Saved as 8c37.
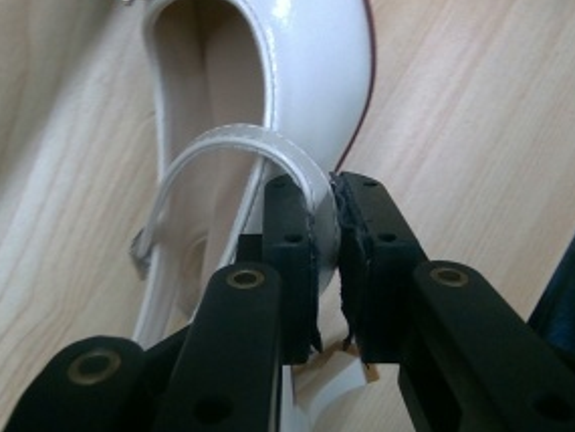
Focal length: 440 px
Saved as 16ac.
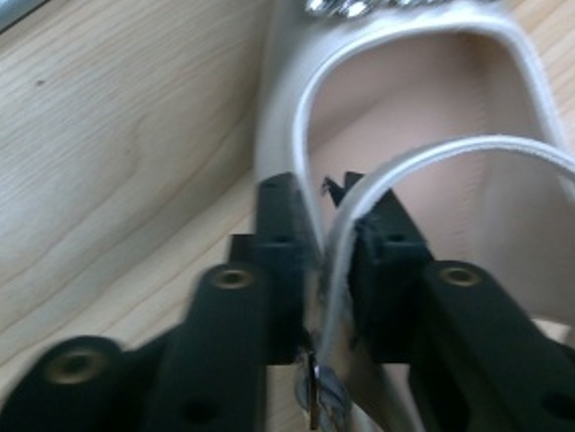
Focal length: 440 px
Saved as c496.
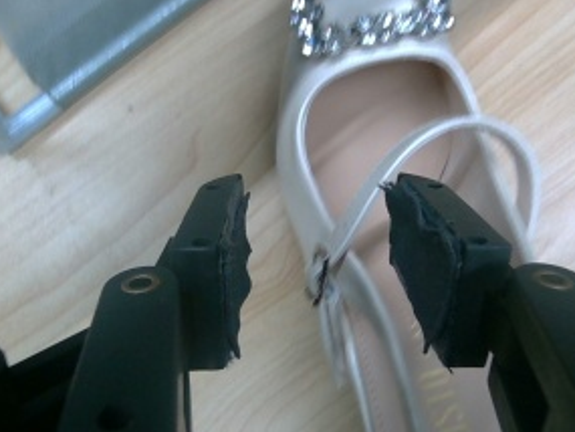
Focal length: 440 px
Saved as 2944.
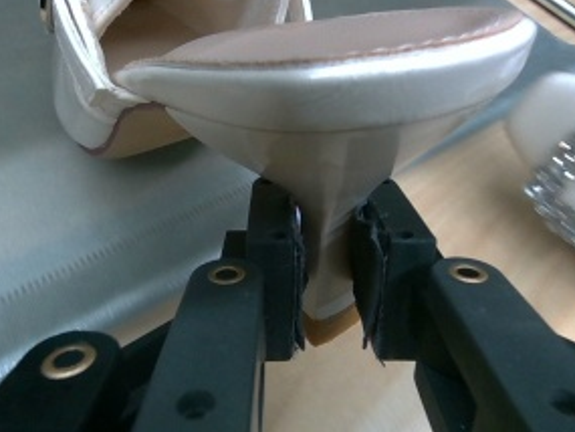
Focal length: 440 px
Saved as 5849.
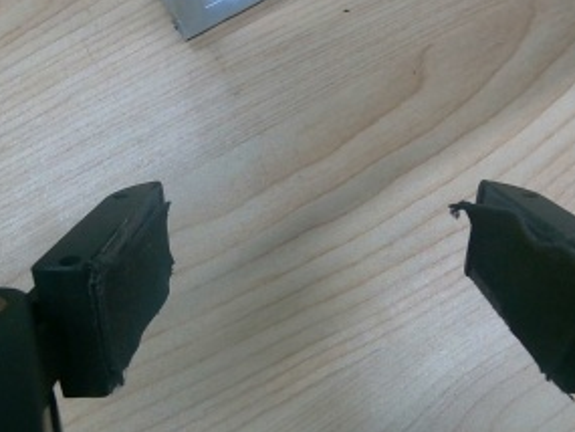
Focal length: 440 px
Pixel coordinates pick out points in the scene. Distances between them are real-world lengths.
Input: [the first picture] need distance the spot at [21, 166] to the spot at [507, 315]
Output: Around 172mm.
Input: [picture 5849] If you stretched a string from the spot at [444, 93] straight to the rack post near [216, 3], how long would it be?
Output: Around 89mm.
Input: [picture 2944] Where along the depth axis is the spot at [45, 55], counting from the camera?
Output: Around 211mm.
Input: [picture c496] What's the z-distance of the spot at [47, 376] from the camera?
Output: Around 69mm.
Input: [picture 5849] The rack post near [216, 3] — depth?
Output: Around 155mm.
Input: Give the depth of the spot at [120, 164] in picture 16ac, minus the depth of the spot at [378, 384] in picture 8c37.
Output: -48mm.
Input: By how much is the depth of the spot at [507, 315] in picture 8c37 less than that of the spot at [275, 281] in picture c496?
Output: 128mm.
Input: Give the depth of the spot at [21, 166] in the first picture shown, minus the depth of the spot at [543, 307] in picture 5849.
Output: 87mm.
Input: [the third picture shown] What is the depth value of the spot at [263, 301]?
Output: Around 195mm.
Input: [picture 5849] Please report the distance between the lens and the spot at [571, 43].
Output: Around 167mm.
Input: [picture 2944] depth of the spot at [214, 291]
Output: Around 73mm.
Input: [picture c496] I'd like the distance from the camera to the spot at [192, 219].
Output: Around 93mm.
